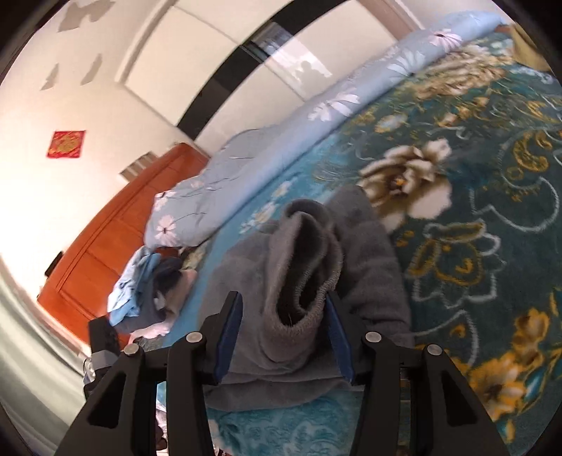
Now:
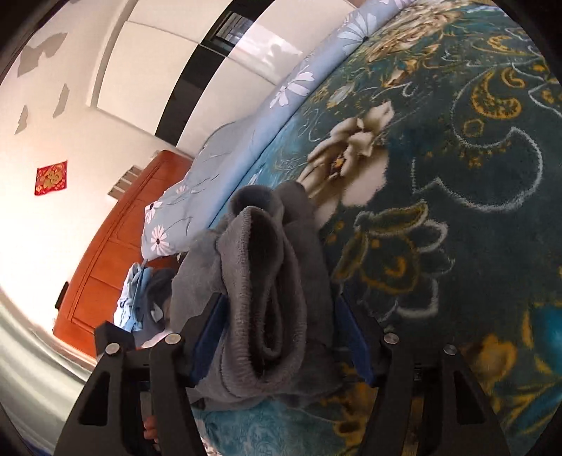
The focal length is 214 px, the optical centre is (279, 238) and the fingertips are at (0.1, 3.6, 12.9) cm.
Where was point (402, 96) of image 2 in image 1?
[457, 137]
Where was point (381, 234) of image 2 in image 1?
[451, 241]
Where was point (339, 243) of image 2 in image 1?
[411, 247]
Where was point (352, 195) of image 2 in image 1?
[419, 210]
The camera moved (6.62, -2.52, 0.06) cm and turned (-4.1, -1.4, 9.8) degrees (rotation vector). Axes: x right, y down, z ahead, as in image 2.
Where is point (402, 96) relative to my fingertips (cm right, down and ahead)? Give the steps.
Same point in image 1: (457, 137)
Lens distortion: too large to triangulate
Depth ≈ 14.0 cm
Right of the camera ≈ 11.4 cm
Down from the camera ≈ -13.2 cm
Offset = (right, down, depth) - fingertips = (11.4, -13.2, 14.0) - (0.1, 3.6, 12.9) = (11.3, -16.8, 1.1) cm
Would closing now pinch that exact spot? no
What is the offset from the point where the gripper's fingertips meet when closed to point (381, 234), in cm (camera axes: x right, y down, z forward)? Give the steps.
Same point in image 1: (451, 241)
Lens distortion: too large to triangulate
Depth ≈ 11.6 cm
Right of the camera ≈ 6.0 cm
Down from the camera ≈ -0.2 cm
Offset = (right, down, depth) - fingertips = (6.0, -0.2, 11.6) - (0.1, 3.6, 12.9) = (5.9, -3.8, -1.3) cm
Would closing now pinch that exact spot? no
